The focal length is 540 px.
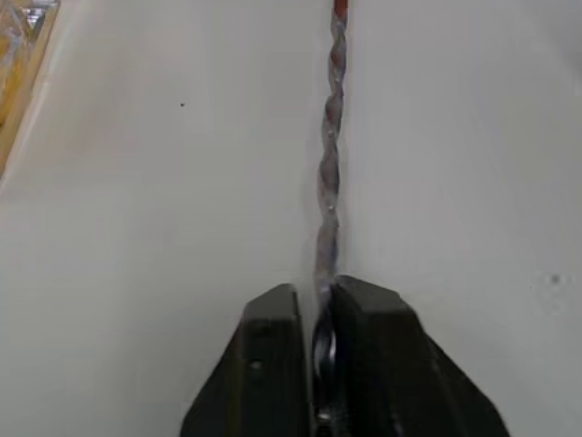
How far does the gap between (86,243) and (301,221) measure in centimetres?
4.6

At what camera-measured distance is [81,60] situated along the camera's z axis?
157 millimetres

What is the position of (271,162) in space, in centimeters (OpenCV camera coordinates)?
(-0.5, -1.3, 12.5)

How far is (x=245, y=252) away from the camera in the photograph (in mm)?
109

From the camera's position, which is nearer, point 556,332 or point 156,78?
point 556,332

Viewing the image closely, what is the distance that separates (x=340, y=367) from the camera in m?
0.085

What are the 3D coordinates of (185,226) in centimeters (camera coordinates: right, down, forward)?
(-2.3, 0.2, 11.5)

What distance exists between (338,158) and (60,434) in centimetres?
8.0

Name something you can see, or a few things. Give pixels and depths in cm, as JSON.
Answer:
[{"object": "spoon", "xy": [329, 154], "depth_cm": 12.5}]

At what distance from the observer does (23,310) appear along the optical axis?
0.339 feet

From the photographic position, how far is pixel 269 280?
10.4cm

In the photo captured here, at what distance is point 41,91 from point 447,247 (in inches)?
4.57

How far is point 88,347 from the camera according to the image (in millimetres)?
98

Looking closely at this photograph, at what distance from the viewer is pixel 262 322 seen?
80 millimetres

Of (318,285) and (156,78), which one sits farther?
(156,78)

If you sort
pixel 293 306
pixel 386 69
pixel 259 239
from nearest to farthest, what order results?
pixel 293 306 < pixel 259 239 < pixel 386 69

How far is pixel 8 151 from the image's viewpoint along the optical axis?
13.2cm

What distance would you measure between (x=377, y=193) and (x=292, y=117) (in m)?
0.031
